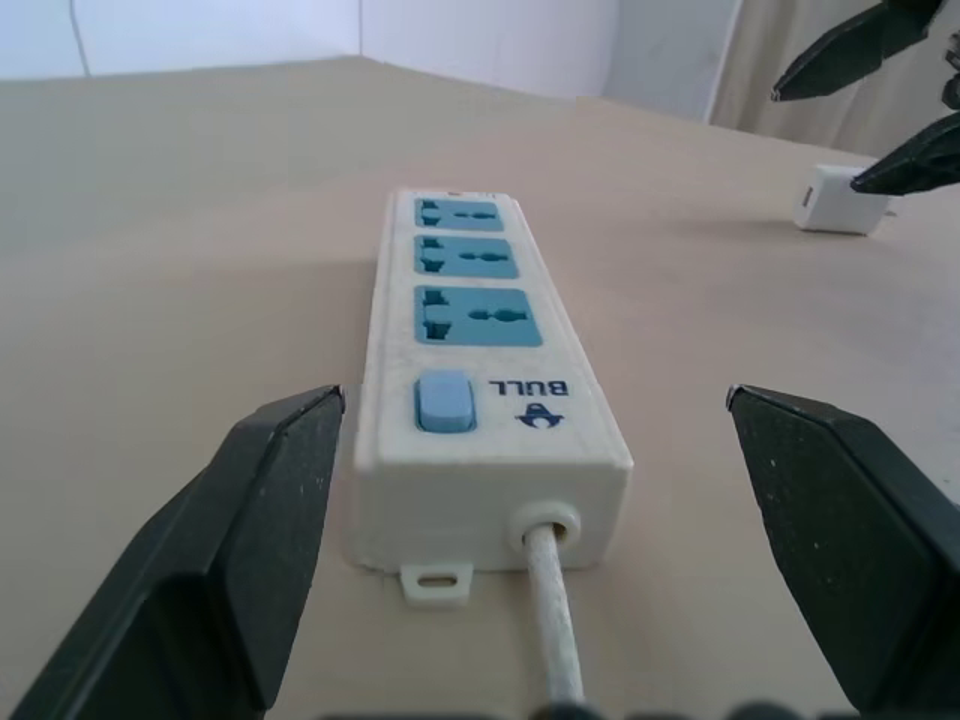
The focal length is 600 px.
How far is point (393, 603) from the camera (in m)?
0.129
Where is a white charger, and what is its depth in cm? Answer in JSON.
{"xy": [843, 203], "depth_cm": 35.2}
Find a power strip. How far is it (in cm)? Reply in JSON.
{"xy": [486, 375], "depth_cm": 14.0}
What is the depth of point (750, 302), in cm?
27.4
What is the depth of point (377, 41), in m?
0.845
